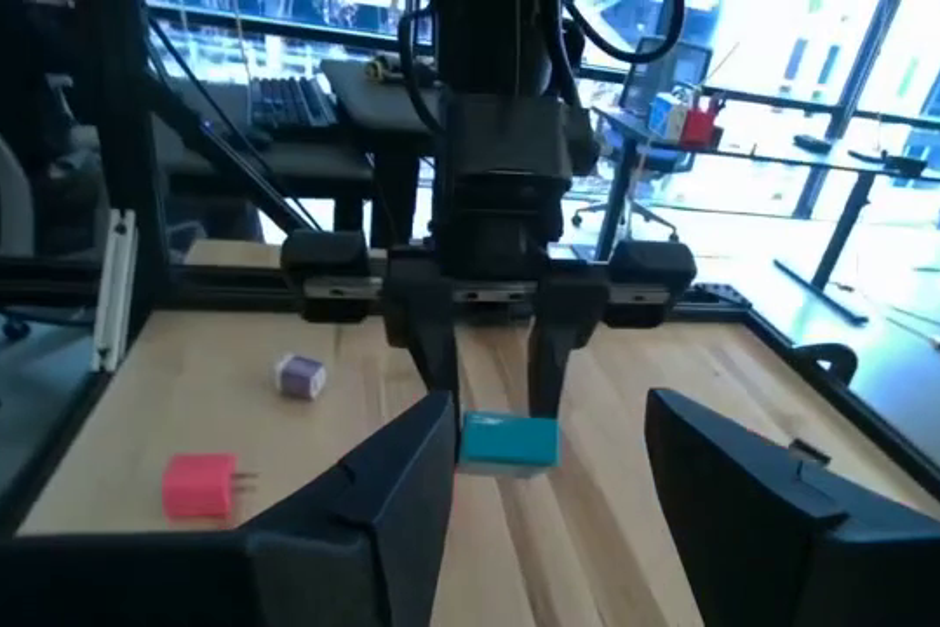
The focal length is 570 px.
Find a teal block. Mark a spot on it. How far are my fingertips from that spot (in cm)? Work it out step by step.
Where the fingertips would meet: pixel (563, 407), depth ≈ 10.9 cm
Teal block: pixel (505, 441), depth ≈ 20.0 cm
Forward = object depth − fingertip depth = 20.0 − 10.9 = 9.1 cm
Right of the fingertips ≈ -1.2 cm
Down from the fingertips ≈ 2.8 cm
Distance = √(forward² + right² + down²) = √(9.1² + (-1.2)² + 2.8²) = 9.6 cm
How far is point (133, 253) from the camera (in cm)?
53.5
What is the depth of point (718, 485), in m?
0.078
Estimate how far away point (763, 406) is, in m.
0.611
